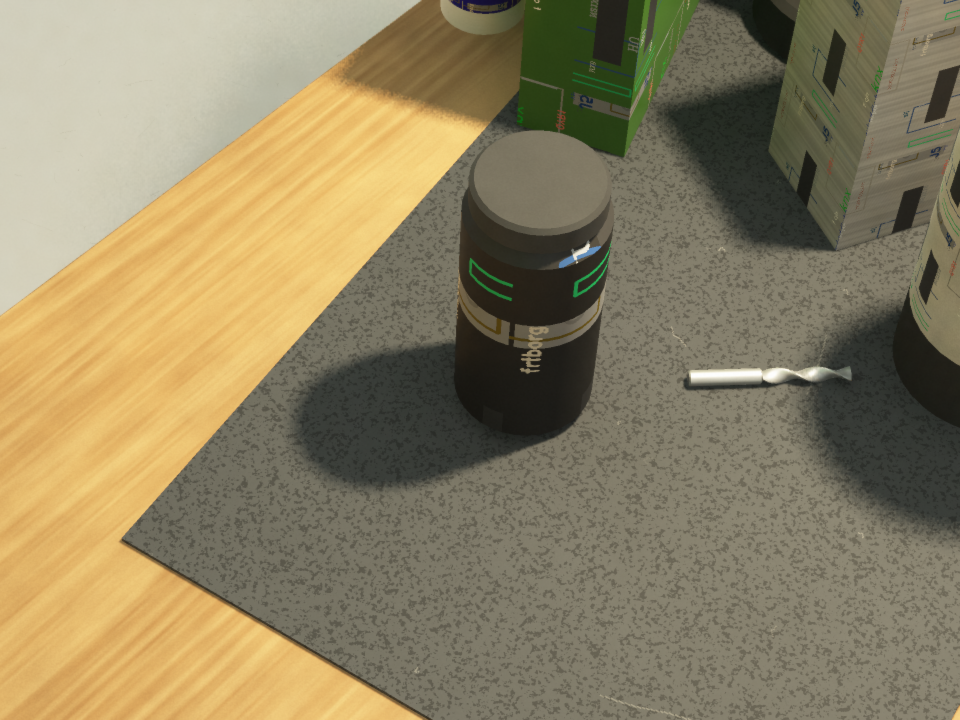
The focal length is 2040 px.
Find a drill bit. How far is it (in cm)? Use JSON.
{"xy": [761, 376], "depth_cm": 94.0}
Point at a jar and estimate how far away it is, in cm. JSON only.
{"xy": [531, 281], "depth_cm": 83.1}
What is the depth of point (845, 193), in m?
0.97
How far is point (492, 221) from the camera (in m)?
0.82
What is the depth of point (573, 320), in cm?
85.8
